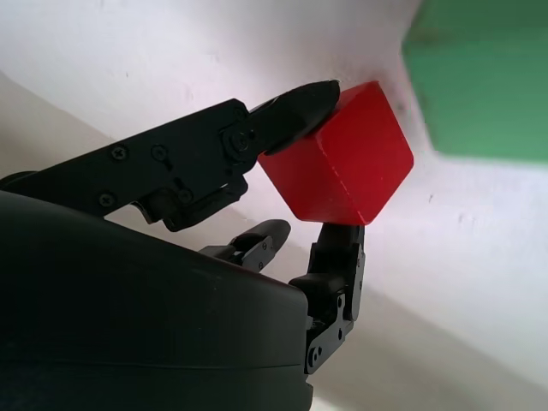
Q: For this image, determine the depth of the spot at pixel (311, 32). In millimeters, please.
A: 167 mm.
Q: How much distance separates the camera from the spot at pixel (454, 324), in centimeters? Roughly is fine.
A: 61 cm.
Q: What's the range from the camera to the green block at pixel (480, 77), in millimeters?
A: 84 mm.
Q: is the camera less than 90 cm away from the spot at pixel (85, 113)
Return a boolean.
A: True
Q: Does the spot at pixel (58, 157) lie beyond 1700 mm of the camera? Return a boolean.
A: False
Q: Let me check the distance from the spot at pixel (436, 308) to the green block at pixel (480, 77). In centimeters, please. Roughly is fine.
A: 57 cm.
